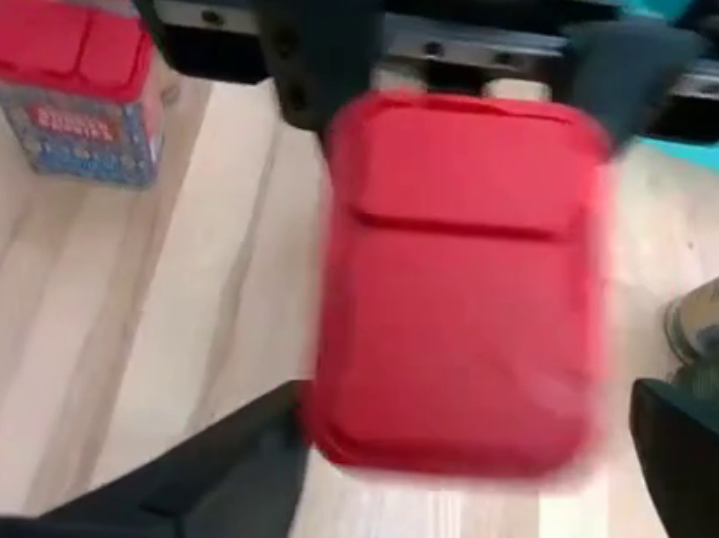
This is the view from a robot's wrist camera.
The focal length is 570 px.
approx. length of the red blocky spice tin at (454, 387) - 0.061 metres
